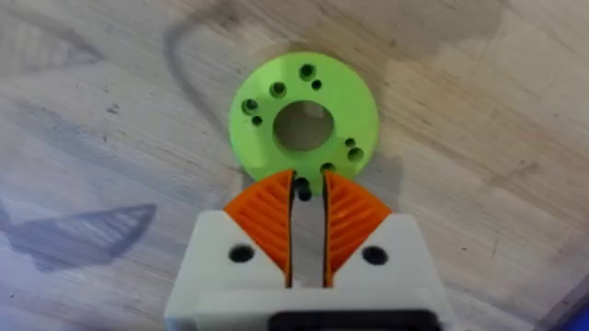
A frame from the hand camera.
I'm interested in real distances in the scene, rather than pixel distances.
The estimated distance from pixel (55, 214) to pixel (30, 282) is 7.1 centimeters.
From the lens, pixel (176, 36) is about 19.7 centimeters away.
Pixel (230, 71) sits 20.5 centimeters from the camera.
The picture puts pixel (30, 282) at a depth of 26.4 centimeters.
Seen from the camera, pixel (393, 94) lies at a depth of 21.3 centimeters.
